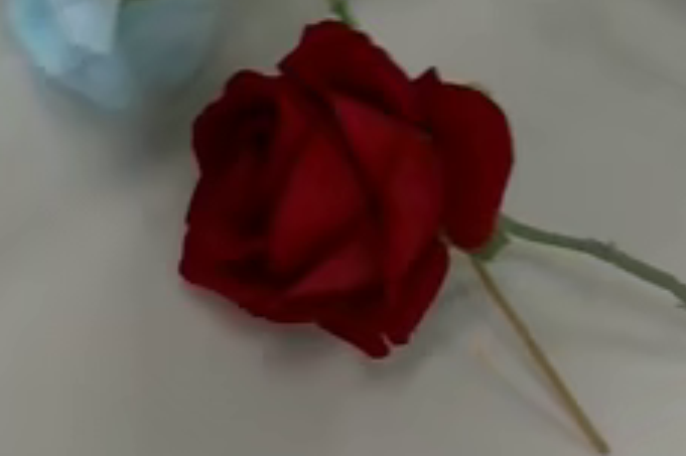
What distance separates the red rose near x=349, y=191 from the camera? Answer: 31.9 cm from the camera.
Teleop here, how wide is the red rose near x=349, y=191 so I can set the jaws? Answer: Around 8.1 cm, I'd say.
